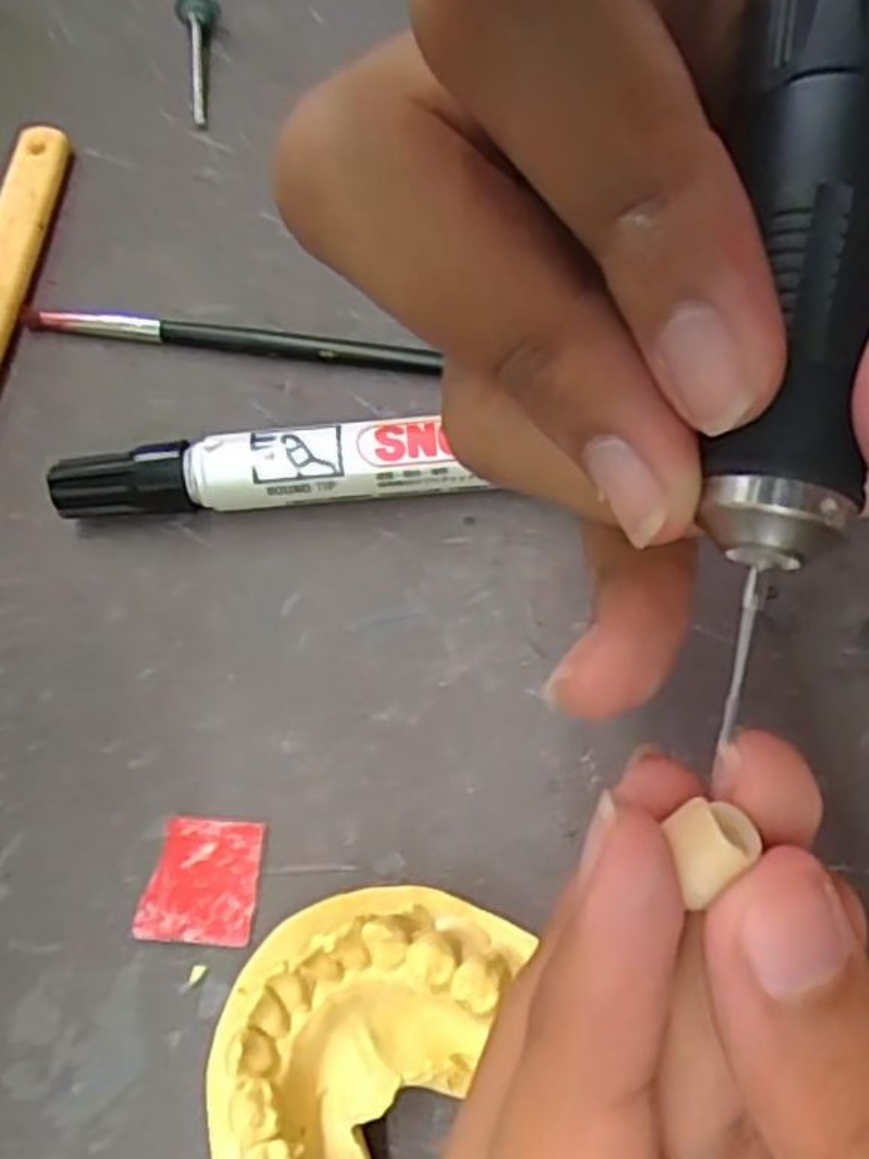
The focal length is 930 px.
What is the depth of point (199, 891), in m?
0.158
